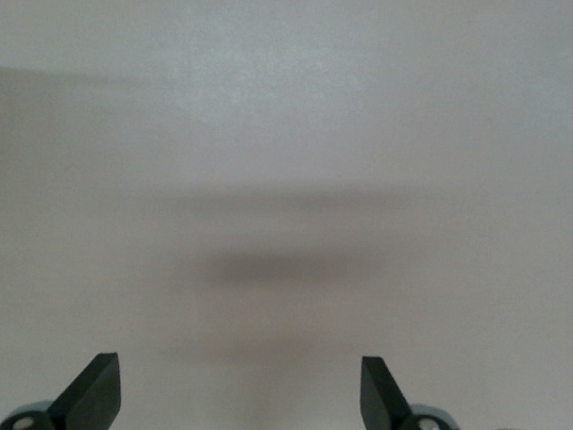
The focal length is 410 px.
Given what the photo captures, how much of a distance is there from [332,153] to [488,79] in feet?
0.692

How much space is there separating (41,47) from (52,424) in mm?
505

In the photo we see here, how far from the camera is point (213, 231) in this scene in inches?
21.01

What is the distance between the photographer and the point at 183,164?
0.514 meters

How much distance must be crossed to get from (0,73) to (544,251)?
0.732m

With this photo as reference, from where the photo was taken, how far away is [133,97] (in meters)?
0.495

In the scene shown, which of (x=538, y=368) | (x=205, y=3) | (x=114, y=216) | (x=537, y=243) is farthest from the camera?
(x=538, y=368)

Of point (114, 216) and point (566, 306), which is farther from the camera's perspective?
point (566, 306)

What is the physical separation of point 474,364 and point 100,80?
630mm

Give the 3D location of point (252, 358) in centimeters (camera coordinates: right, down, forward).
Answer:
(-4.8, 20.1, 57.4)

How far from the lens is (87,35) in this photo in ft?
1.566

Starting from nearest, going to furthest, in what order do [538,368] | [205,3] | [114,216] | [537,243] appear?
1. [205,3]
2. [114,216]
3. [537,243]
4. [538,368]

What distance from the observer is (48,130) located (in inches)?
19.57

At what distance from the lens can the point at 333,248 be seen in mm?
547

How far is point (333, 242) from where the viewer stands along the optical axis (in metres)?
0.545

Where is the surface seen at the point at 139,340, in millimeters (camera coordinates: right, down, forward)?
(-204, 173, 560)

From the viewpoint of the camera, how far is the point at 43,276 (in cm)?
53.5

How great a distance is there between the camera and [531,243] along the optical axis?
0.559m

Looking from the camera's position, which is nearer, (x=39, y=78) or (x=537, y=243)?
(x=39, y=78)

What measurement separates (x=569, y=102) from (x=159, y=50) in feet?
1.669

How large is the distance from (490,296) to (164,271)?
1.463 ft

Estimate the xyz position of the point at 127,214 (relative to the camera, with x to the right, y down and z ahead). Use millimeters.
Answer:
(-206, -1, 524)

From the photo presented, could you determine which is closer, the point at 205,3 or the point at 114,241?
the point at 205,3
